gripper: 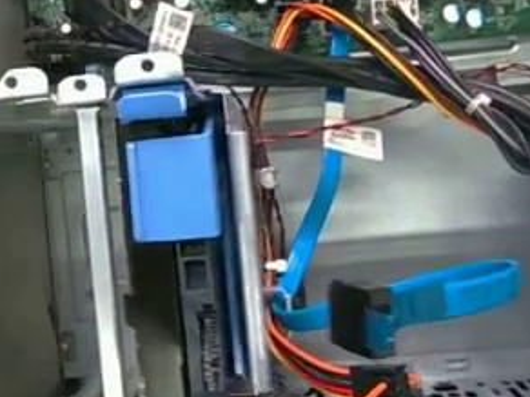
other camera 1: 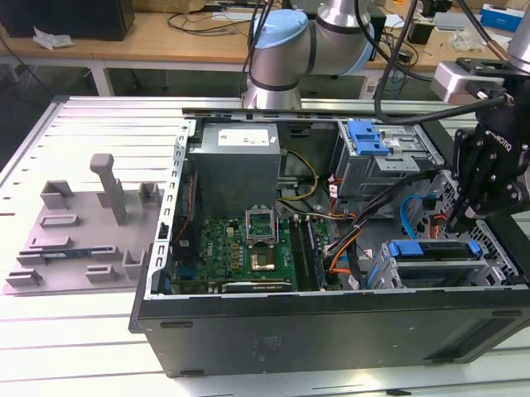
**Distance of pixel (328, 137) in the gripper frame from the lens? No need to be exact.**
Roughly 27 cm.

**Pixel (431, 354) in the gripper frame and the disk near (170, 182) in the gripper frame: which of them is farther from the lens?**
Pixel (431, 354) in the gripper frame.

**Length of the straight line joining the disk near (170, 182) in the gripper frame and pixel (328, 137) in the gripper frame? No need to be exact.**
Roughly 10 cm.

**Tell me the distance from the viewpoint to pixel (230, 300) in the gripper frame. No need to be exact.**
Roughly 19 cm.

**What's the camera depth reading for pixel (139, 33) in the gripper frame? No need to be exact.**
Roughly 25 cm.

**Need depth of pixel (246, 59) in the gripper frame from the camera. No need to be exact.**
Roughly 25 cm.

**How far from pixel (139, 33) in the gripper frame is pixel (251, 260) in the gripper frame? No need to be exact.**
Roughly 10 cm.

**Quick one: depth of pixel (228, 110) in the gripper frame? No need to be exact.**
Roughly 19 cm.

